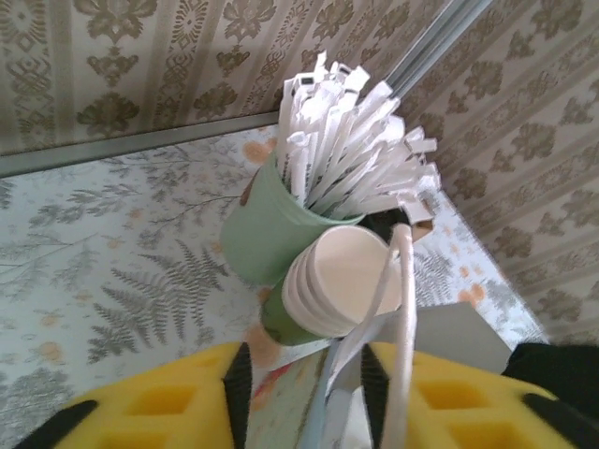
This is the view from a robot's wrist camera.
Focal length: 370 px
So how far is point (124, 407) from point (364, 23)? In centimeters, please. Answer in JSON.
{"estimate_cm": 59.4}
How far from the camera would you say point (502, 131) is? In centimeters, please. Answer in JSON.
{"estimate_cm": 65.9}
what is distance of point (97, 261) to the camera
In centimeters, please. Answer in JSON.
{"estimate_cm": 35.8}
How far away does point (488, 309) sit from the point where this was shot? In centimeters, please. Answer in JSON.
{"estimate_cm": 60.7}
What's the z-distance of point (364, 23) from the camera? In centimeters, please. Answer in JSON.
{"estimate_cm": 54.0}
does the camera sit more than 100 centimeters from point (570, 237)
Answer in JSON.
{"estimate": false}
